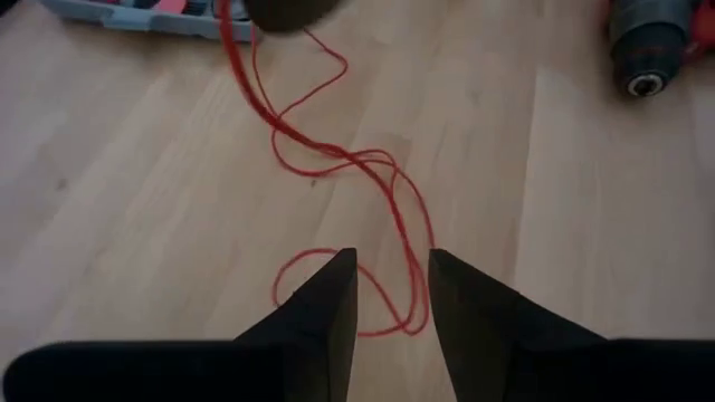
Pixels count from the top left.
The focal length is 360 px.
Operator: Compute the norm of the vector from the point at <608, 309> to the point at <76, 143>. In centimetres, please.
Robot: Approximately 38.3 cm
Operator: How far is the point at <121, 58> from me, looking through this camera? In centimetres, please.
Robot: Approximately 30.5 cm
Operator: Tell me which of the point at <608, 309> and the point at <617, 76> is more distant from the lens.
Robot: The point at <617, 76>
